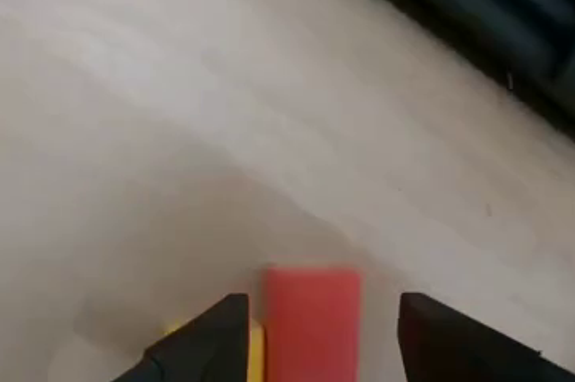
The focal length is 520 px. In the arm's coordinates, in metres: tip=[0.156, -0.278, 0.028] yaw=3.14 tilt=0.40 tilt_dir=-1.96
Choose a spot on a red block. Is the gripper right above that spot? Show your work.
Red block: pixel (311, 366)
Spot straight below the gripper: (303, 295)
Error right in the picture ≈ 0.002 m
Error up in the picture ≈ -0.020 m
Picture right, in the arm's axes = (cos(yaw), sin(yaw)) = (cos(3.14), sin(3.14)) = (-1.000, 0.002)
Picture up, in the arm's axes = (-sin(yaw), cos(yaw)) = (-0.002, -1.000)
Move = error right × picture right + error up × picture up = 0.002 × (-1.000, 0.002) + (-0.020) × (-0.002, -1.000) = (-0.002, 0.020) m
New position = tip + move = (0.156, -0.278) + (-0.002, 0.020) = (0.154, -0.258) m
Distance to move = √((-0.002)² + 0.020²) = 0.02010 m
Lined up (within 0.02 m)? 0.02010 ≥ 0.02, so no
